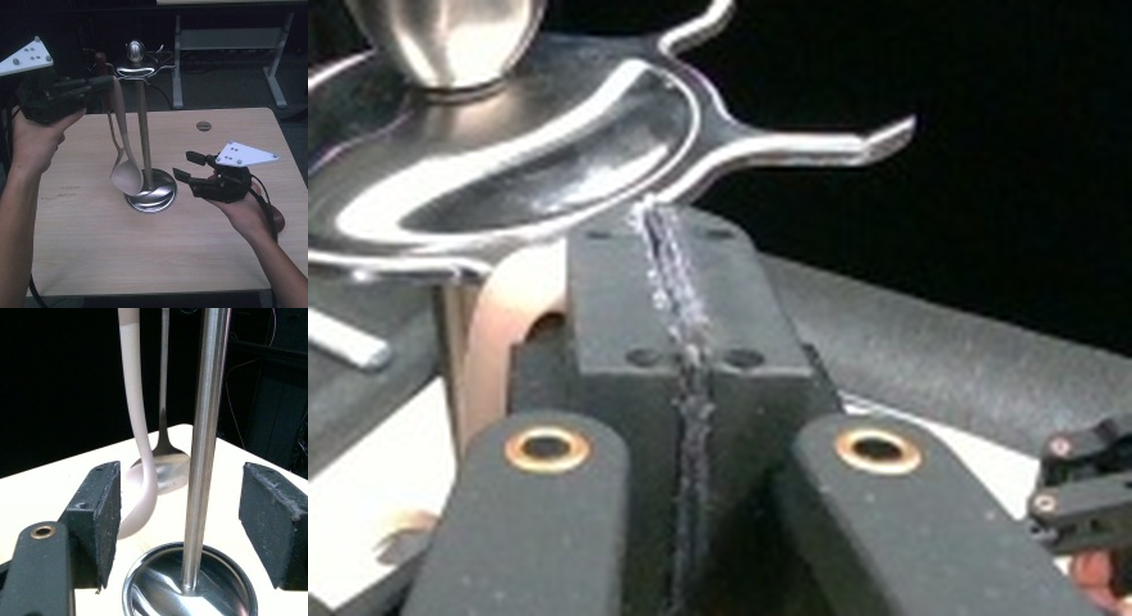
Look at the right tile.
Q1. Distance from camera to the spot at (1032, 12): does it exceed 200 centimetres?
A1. No.

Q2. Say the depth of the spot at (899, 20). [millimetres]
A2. Approx. 1455 millimetres.

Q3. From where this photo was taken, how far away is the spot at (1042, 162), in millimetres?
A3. Approx. 1460 millimetres.

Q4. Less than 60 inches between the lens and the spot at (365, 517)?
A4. Yes.

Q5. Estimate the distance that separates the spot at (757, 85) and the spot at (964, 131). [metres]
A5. Approx. 0.341 metres.

